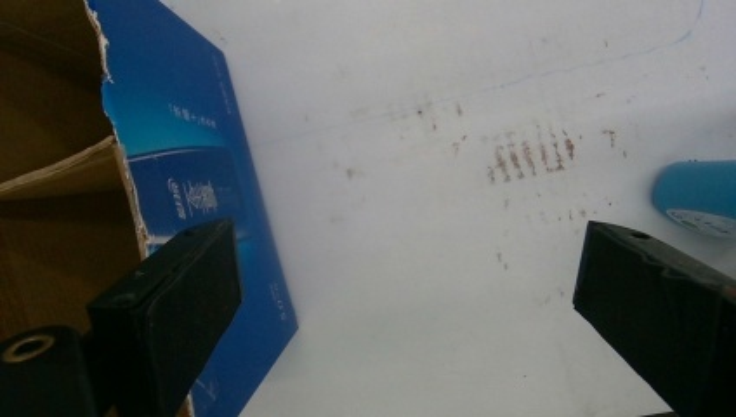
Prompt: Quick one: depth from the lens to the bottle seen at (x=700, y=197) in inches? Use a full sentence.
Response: In camera coordinates, the bottle seen at (x=700, y=197) has a depth of 10.1 inches.

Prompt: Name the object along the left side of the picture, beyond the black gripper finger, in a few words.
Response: an open blue cardboard box

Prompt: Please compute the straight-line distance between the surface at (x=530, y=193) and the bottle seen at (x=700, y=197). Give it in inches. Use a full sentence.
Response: The 3D distance between the surface at (x=530, y=193) and the bottle seen at (x=700, y=197) comes to 4.3 inches.

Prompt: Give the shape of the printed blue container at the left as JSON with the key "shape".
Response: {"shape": "rectangular box"}

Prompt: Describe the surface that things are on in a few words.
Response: a white surface with dark scuff marks

